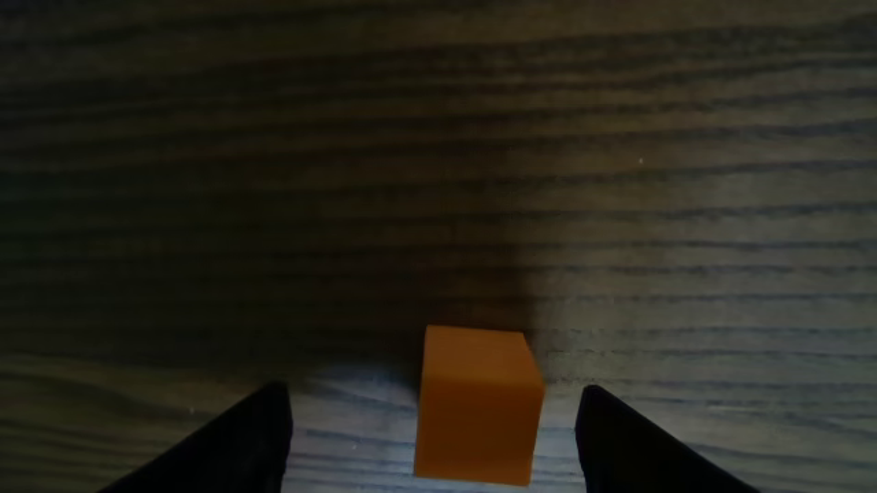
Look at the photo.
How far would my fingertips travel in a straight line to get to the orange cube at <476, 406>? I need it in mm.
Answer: 11
